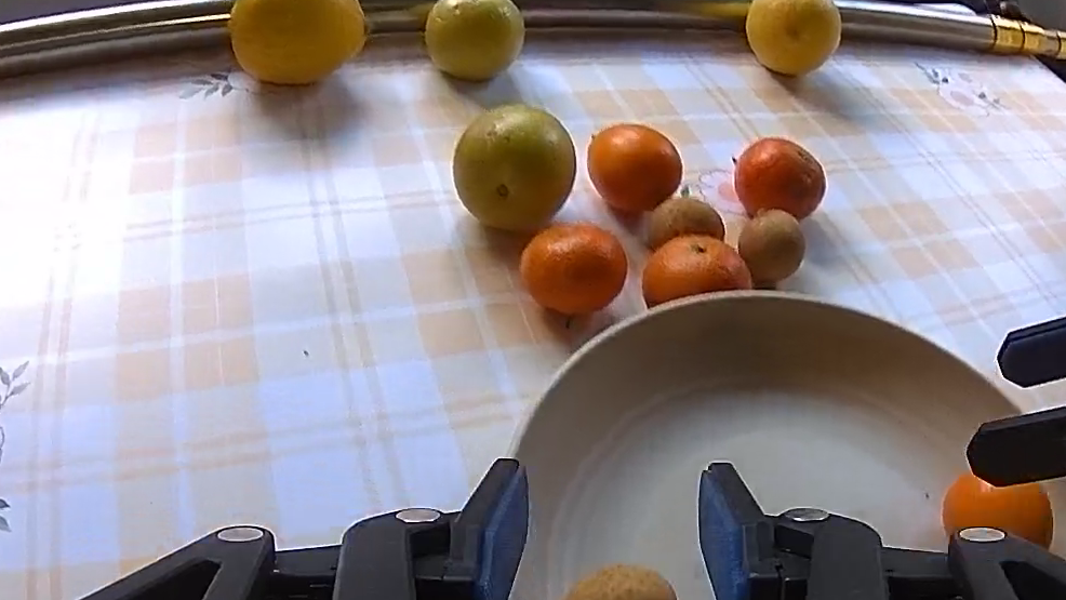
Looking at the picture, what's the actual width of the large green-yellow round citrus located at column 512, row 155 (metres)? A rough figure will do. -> I'd say 0.04 metres.
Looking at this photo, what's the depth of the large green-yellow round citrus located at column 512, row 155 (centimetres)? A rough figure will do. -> About 28 centimetres from the camera.
